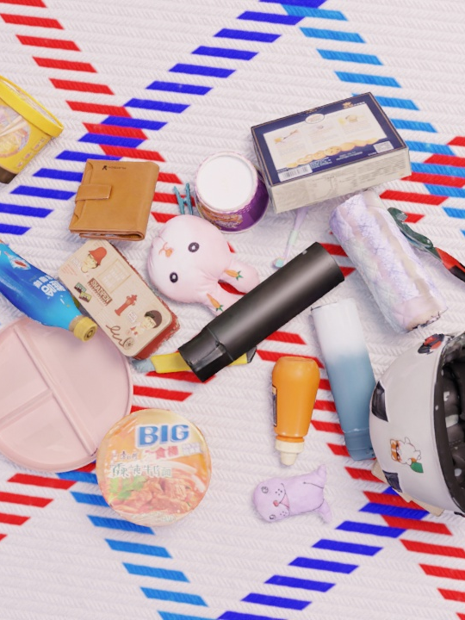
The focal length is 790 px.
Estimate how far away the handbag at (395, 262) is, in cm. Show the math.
Opposite edges: (347, 198), (425, 325)
True span across the line of sight ≈ 19.9 cm
Span in the image = √((425 − 347)² + (325 − 198)²) = 149 px
Depth = focal length × true span / span in the image = 790 × 19.9 / 149 = 105.5 cm
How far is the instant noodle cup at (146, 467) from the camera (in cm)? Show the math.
Opposite edges: (153, 408), (153, 526)
True span across the line of sight ≈ 15.9 cm
Span in the image = 526 − 408 = 118 px
Depth = focal length × true span / span in the image = 790 × 15.9 / 118 = 106.4 cm
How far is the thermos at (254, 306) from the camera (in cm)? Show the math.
Opposite edges: (189, 367), (333, 257)
True span across the line of sight ≈ 24.7 cm
Span in the image = √((333 − 189)² + (367 − 257)²) = 181 px
Depth = focal length × true span / span in the image = 790 × 24.7 / 181 = 107.8 cm
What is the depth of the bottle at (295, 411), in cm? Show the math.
Opposite edges: (293, 356), (293, 464)
True span across the line of sight ≈ 14.9 cm
Span in the image = 464 − 356 = 108 px
Depth = focal length × true span / span in the image = 790 × 14.9 / 108 = 109.0 cm
